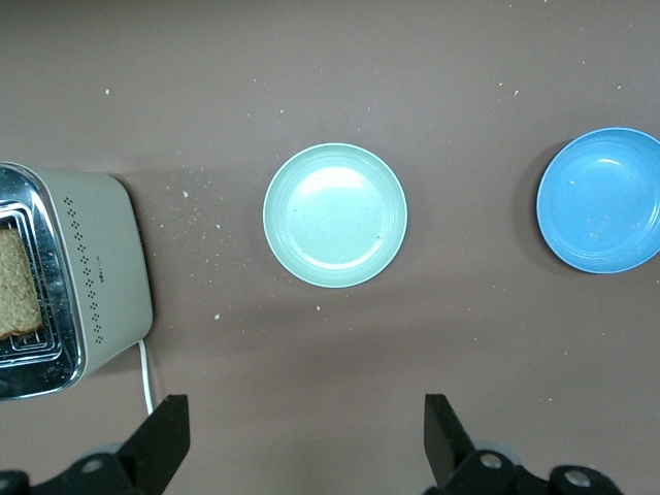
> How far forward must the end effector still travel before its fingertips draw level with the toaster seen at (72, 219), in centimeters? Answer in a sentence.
Along the gripper's pointing direction, the toaster seen at (72, 219) lies ahead of the fingertips by 27.2 centimeters.
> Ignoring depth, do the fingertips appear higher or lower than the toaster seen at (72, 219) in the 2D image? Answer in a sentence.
In the 2D image, the fingertips appear lower than the toaster seen at (72, 219).
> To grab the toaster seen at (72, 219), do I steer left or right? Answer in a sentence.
To line up with the toaster seen at (72, 219), the gripper must shift left.
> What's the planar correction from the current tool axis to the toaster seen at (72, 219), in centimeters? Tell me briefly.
It's 27.2 centimeters left and 7.4 centimeters up.
